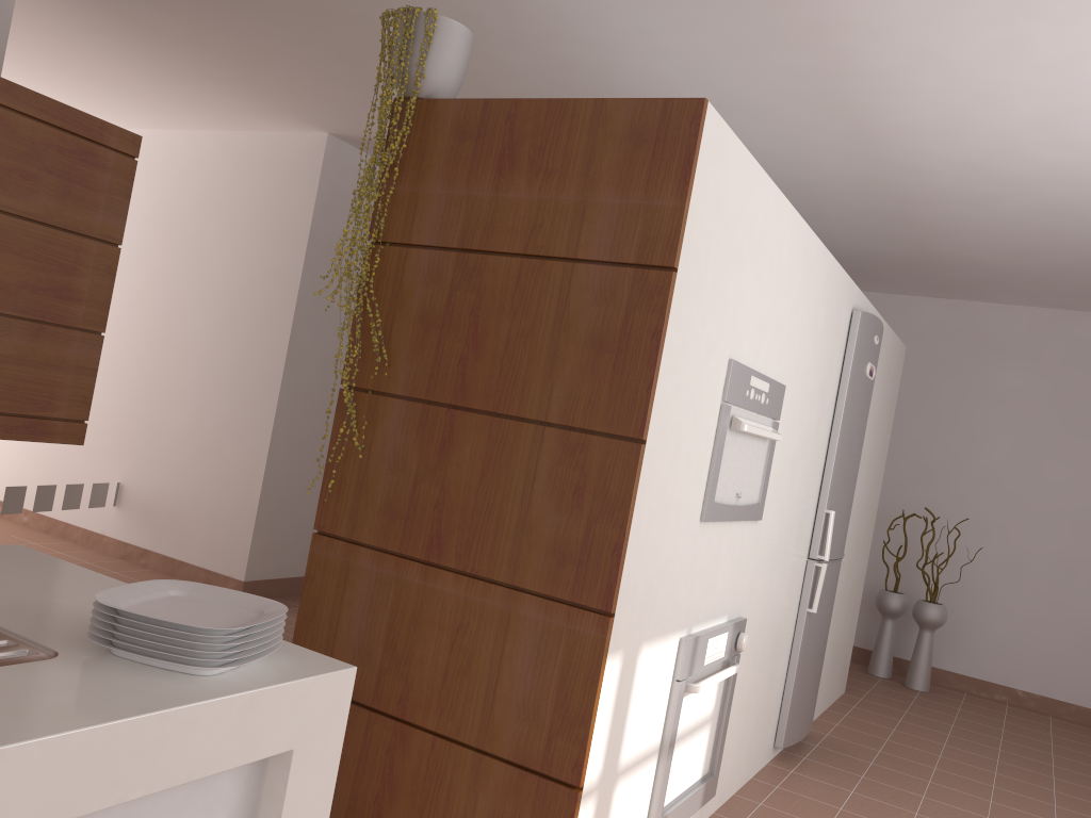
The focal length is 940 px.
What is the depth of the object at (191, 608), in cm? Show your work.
Opposite edges: (100, 591), (272, 619)
True size ~ 24.2 cm
Apparent size = sqrt((272 - 100)**2 + (619 - 591)**2) = 174 px
Depth = focal length * true size / apparent size = 940 * 24.2 / 174 = 130.7 cm
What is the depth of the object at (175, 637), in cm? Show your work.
Opposite edges: (90, 629), (281, 633)
True size ~ 26.5 cm
Apparent size = sqrt((281 - 90)**2 + (633 - 629)**2) = 191 px
Depth = focal length * true size / apparent size = 940 * 26.5 / 191 = 130.4 cm
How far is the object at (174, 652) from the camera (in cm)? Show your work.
Opposite edges: (90, 637), (280, 644)
True size ~ 26.3 cm
Apparent size = sqrt((280 - 90)**2 + (644 - 637)**2) = 190 px
Depth = focal length * true size / apparent size = 940 * 26.3 / 190 = 130.1 cm
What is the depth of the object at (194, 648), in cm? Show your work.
Opposite edges: (90, 637), (281, 640)
True size ~ 26.5 cm
Apparent size = sqrt((281 - 90)**2 + (640 - 637)**2) = 191 px
Depth = focal length * true size / apparent size = 940 * 26.5 / 191 = 130.4 cm
